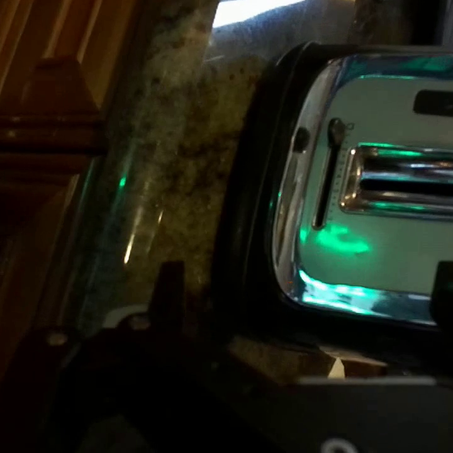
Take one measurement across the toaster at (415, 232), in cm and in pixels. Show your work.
Actual size ≈ 14.3 cm
Edge pixels: (414, 354), (419, 47)
Size in the image = √((419 - 414)² + (354 - 47)²) = 307 px
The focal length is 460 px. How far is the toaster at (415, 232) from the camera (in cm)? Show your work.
Depth = focal length · actual size / size in the image = 460 · 14.3 / 307 = 21.4 cm
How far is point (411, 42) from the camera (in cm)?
48.0
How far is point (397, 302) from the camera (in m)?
0.197
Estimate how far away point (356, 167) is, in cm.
22.1
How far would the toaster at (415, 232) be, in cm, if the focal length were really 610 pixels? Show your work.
Depth = focal length · actual size / size in the image = 610 · 14.3 / 307 = 28.4 cm
